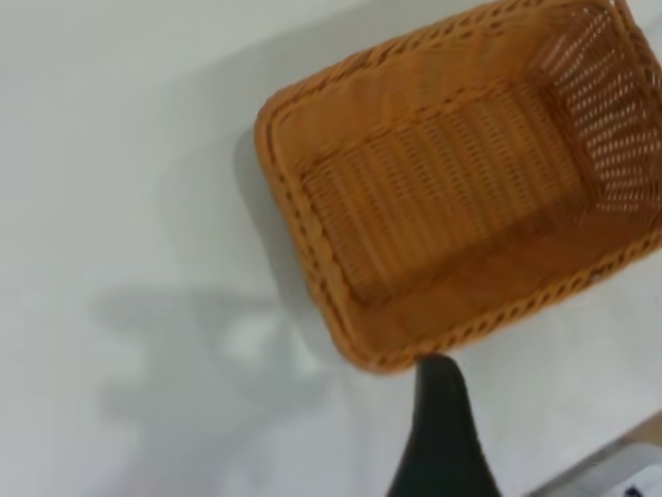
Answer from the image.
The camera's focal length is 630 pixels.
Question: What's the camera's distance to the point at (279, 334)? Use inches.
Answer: 19.2

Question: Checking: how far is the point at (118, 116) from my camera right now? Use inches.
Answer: 18.8

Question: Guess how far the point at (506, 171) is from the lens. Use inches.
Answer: 20.6

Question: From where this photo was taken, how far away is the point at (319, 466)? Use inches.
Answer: 19.1

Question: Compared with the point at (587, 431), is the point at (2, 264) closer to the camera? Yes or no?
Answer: yes

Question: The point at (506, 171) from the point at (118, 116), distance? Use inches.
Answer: 12.1

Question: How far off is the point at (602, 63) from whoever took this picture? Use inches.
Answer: 18.8

